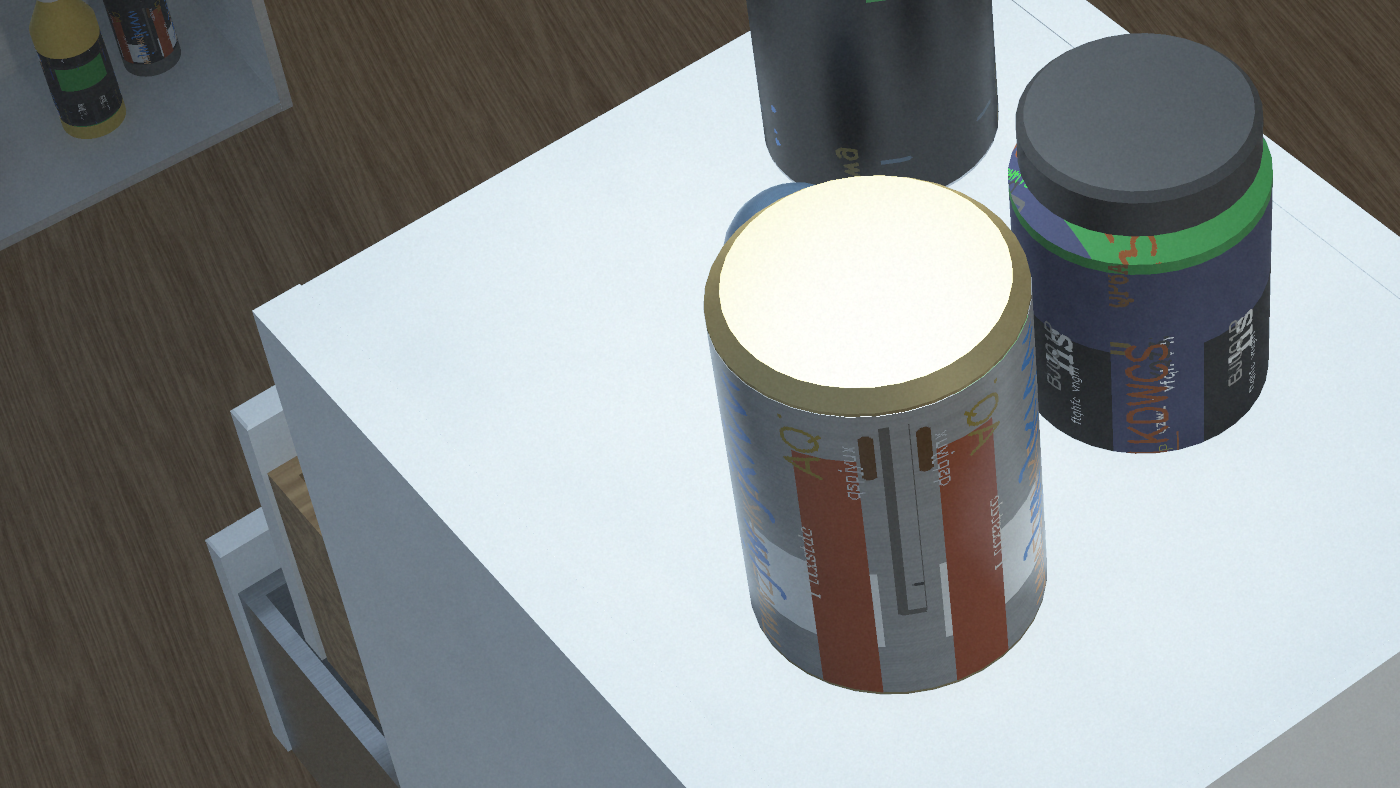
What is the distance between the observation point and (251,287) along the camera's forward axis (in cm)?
280.0

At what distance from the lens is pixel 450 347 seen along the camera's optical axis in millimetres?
888

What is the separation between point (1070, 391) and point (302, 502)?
37.1cm

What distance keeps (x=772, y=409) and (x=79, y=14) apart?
2227 millimetres

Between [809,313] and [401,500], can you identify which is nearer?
[809,313]

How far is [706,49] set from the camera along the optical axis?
2937 millimetres

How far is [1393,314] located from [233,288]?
6.661 ft

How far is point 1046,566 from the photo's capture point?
0.802m

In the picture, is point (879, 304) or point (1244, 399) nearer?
point (879, 304)

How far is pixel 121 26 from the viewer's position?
294.0 cm

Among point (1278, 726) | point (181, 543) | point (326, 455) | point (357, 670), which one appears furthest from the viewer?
point (181, 543)

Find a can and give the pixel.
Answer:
(882, 430)

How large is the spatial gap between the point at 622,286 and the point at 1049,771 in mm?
200

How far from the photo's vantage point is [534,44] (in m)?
2.968

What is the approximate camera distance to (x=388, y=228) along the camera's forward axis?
2829mm

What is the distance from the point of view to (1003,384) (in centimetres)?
72.6

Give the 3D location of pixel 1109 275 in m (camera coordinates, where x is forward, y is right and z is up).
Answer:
(0.781, 0.098, 0.028)

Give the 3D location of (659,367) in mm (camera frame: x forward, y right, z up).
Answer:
(874, -11, 7)
